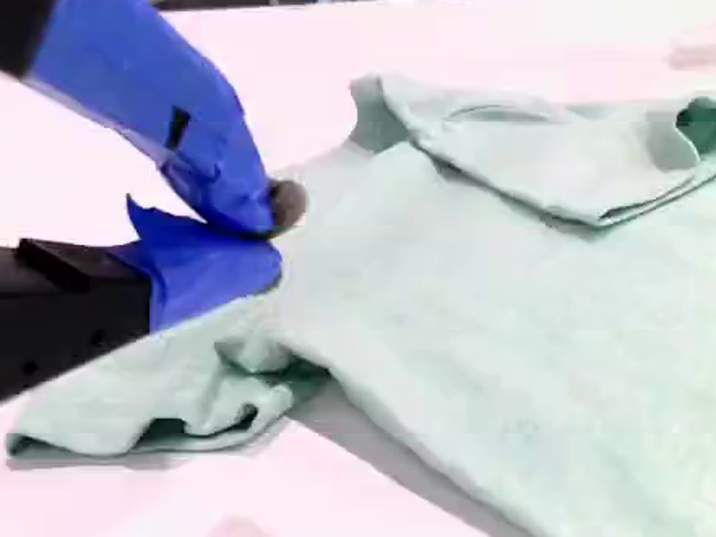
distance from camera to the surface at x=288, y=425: 7.2 in
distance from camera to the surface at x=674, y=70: 17.3 in
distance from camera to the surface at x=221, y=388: 7.9 in
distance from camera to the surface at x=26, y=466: 7.3 in
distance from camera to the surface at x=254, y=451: 6.9 in
